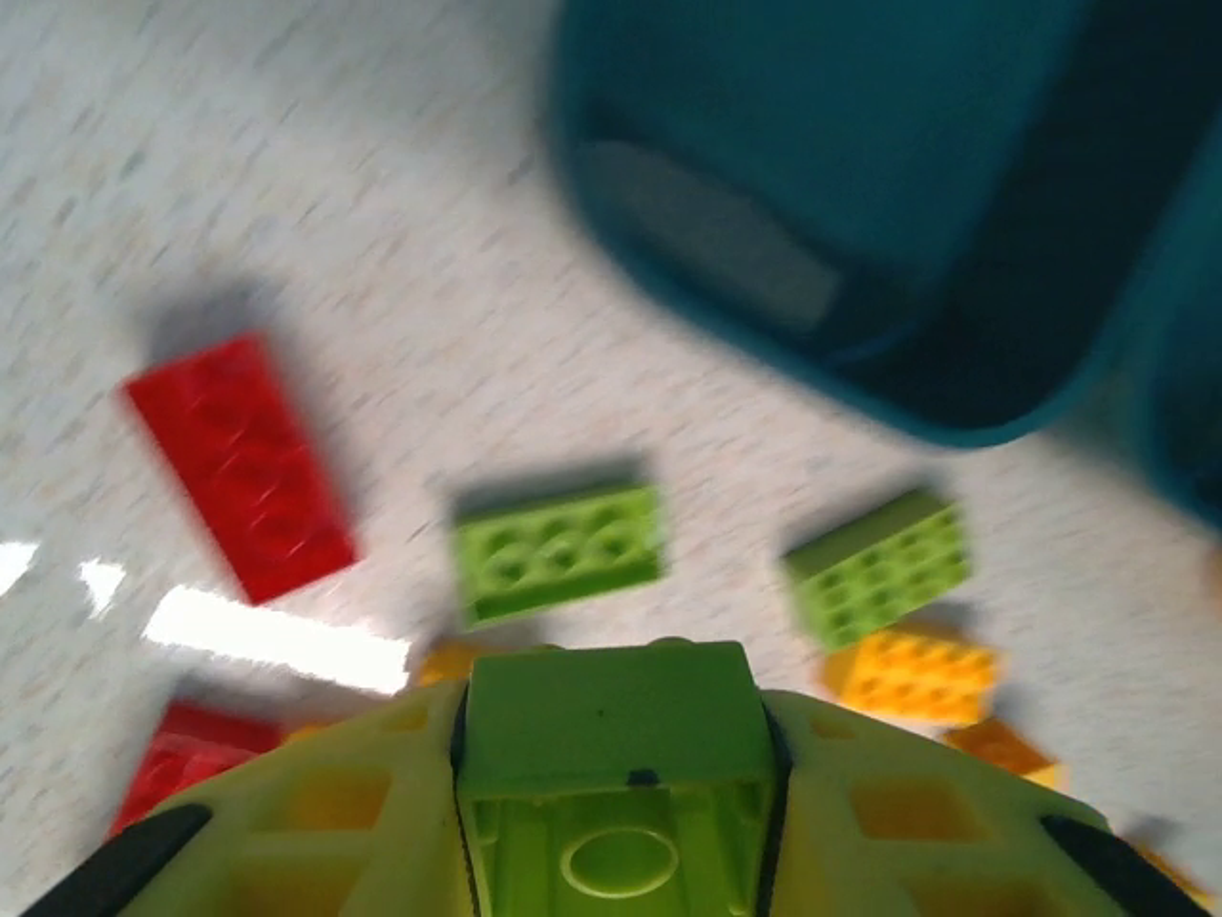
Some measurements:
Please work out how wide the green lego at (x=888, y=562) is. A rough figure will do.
36 millimeters
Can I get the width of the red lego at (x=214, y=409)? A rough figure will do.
Around 30 millimeters, I'd say.
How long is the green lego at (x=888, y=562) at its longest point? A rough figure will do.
around 63 millimeters
